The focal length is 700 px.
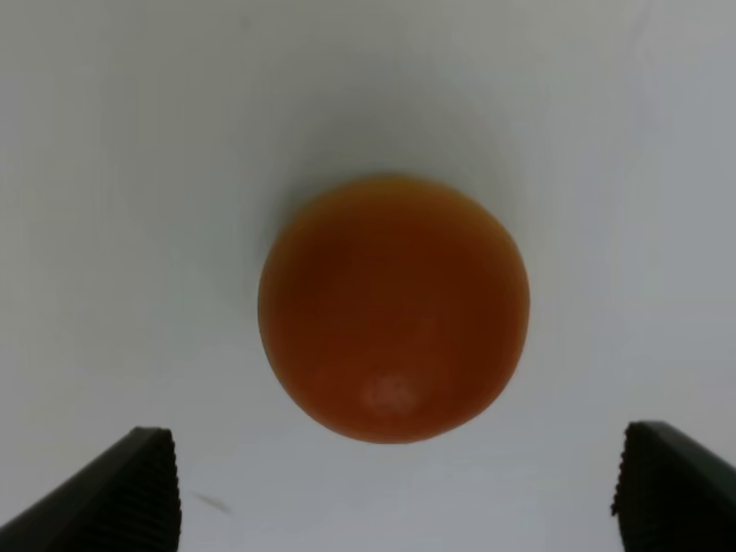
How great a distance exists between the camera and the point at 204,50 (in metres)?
0.180

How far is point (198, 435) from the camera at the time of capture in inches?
8.95

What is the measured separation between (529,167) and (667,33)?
1.79 inches

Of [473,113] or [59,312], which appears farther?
[59,312]

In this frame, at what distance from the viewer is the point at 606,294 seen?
0.664ft

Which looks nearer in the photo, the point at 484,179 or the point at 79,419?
the point at 484,179

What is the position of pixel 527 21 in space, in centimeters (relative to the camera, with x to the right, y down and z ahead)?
(4.0, -6.3, 17.5)

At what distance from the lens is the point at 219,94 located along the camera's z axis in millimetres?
184

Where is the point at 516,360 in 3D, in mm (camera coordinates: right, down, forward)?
(36, 21, 170)

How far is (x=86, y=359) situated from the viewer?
0.218m

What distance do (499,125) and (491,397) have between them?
2.78 inches

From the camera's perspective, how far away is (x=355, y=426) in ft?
0.551

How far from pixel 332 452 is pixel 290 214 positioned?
0.269ft

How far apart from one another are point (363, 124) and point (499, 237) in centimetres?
4.7

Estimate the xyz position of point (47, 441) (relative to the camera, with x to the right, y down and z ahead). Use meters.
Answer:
(-0.104, 0.055, 0.231)

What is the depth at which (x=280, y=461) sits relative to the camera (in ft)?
0.755

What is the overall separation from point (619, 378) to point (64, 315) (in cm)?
16.8

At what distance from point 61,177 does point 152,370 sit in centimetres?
6.4

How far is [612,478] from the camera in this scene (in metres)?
0.227

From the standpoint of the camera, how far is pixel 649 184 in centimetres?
18.9

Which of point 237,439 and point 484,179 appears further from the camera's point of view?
point 237,439
